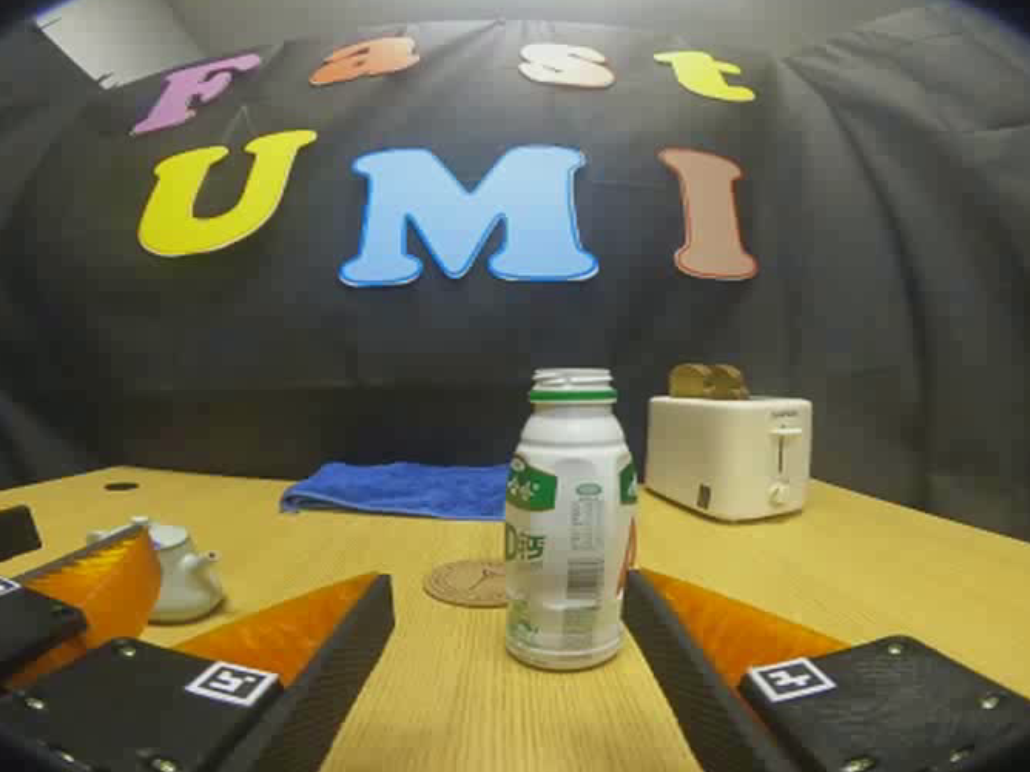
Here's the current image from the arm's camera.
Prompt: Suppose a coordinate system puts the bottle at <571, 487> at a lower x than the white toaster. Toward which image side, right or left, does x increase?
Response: Right

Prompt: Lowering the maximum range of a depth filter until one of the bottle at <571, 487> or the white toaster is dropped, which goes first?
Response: The white toaster

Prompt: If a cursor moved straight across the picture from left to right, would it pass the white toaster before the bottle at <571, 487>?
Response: No

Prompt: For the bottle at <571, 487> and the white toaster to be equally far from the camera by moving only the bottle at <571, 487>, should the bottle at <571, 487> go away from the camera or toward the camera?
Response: Away from the camera

